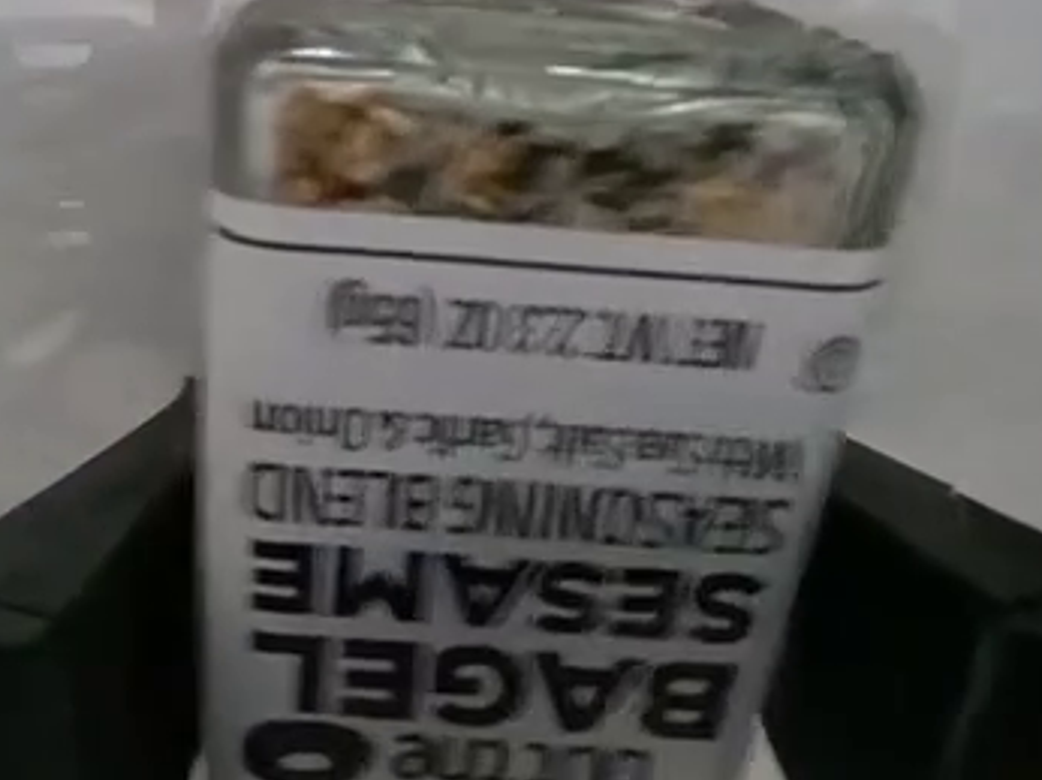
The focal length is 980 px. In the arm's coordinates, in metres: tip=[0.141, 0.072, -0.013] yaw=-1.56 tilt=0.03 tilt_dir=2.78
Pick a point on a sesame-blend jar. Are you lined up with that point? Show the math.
Sesame-blend jar: pixel (546, 365)
Where the gripper would land: (475, 414)
Gap right in the image ≈ 0.001 m
Gap up in the image ≈ 0.026 m
Image right, in the arm's axes = (cos(yaw), sin(yaw)) = (cos(-1.56), sin(-1.56)) = (0.011, -1.000)
Image up, in the arm's axes = (-sin(yaw), cos(yaw)) = (1.000, 0.011)
Move = gap right × image right + gap up × image up = 0.001 × (0.011, -1.000) + 0.026 × (1.000, 0.011) = (0.026, -0.001) m
Target = tip + move = (0.141, 0.072) + (0.026, -0.001) = (0.167, 0.071) m
Length of the move = √(0.026² + (-0.001)²) = 0.026 m
Lined up (within 0.02 m)? 0.026 ≥ 0.02, so no
